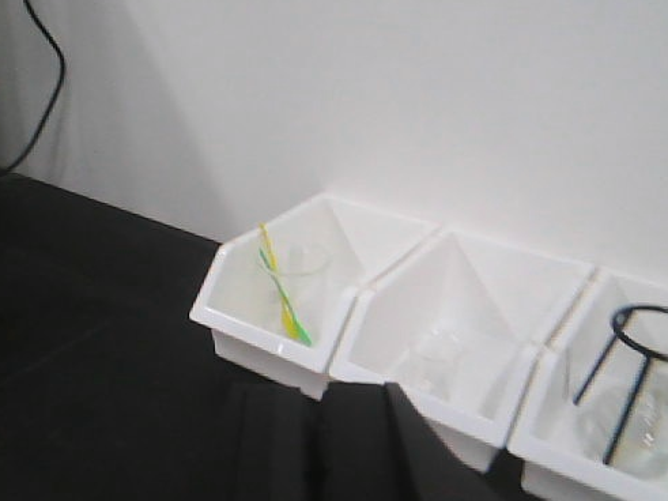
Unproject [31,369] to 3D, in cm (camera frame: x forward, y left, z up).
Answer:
(68.6, 31.0, -12.2)

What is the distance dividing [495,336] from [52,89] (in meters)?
0.733

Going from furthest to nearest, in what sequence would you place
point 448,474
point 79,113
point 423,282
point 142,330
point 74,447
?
1. point 79,113
2. point 142,330
3. point 423,282
4. point 74,447
5. point 448,474

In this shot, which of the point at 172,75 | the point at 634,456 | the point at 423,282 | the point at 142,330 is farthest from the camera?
the point at 172,75

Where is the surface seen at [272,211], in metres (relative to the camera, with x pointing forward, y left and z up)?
(0.872, 0.079, 0.050)

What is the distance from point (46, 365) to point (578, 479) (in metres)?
0.517

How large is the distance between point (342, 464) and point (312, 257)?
0.660 meters

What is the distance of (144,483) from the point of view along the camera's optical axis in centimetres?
55.7

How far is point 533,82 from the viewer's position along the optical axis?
644mm

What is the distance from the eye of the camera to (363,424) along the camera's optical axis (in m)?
0.104

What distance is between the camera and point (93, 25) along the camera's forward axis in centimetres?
92.5

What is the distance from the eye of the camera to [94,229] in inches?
38.09

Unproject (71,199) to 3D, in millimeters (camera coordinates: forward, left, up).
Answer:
(1051, 412, 80)

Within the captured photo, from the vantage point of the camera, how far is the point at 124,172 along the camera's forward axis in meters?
0.994

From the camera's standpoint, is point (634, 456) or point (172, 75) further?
point (172, 75)

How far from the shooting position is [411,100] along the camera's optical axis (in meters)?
0.715

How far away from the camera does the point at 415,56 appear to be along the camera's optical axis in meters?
0.696

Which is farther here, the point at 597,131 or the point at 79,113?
the point at 79,113

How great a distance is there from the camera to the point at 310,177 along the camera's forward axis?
820 millimetres

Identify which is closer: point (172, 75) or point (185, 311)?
point (185, 311)

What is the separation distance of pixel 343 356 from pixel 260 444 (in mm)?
505

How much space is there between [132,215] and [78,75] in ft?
0.705

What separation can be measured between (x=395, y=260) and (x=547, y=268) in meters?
0.162
